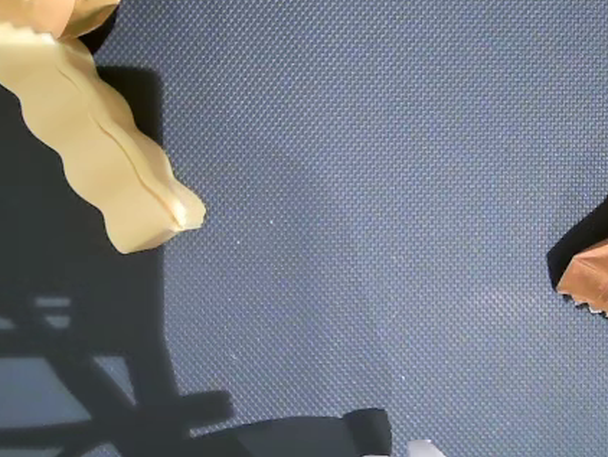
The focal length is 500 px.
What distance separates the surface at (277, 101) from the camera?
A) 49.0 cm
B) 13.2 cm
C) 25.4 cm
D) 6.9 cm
B
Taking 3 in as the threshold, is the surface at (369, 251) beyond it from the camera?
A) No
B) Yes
B
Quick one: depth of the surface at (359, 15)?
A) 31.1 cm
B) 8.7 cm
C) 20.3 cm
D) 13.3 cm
D
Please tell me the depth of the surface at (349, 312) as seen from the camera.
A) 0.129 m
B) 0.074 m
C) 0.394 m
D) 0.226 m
A
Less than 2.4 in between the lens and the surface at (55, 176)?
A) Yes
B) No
B
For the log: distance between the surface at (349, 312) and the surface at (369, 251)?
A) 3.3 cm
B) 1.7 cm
B
